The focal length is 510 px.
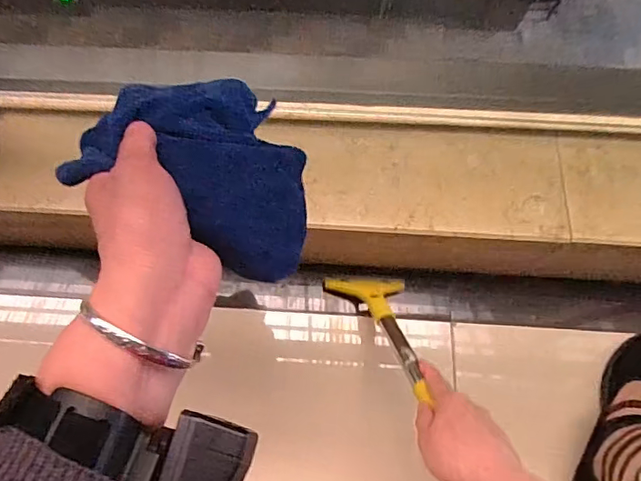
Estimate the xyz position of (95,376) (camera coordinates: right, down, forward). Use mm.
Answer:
(-91, 56, 194)

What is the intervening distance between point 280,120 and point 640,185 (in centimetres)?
40.0

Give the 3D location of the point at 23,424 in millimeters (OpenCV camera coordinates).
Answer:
(-116, 72, 182)

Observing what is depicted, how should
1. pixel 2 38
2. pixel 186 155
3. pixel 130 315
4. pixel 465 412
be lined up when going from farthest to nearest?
pixel 2 38 > pixel 465 412 > pixel 186 155 > pixel 130 315

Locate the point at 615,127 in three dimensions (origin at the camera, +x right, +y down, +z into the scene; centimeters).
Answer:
(33.2, -12.8, 64.2)

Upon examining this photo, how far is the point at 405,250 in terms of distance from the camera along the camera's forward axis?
60.6 centimetres

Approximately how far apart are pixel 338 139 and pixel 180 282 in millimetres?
402

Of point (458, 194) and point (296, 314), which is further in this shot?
point (296, 314)

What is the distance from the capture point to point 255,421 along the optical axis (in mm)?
637

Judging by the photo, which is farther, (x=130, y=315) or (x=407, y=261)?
(x=407, y=261)

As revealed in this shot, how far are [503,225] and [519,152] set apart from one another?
0.307ft

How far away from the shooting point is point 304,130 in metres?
0.59

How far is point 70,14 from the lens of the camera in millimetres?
613

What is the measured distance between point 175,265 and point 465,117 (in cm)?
48.6

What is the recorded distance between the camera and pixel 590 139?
2.069 ft

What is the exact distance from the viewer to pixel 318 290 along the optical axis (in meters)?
0.67

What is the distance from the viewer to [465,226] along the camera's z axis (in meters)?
0.58

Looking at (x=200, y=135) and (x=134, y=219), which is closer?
(x=134, y=219)

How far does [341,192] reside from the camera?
22.68 inches

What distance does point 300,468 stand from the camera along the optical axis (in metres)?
0.63

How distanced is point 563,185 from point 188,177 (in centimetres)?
46.7

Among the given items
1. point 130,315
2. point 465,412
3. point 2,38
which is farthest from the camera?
point 2,38

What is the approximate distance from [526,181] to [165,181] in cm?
46.6
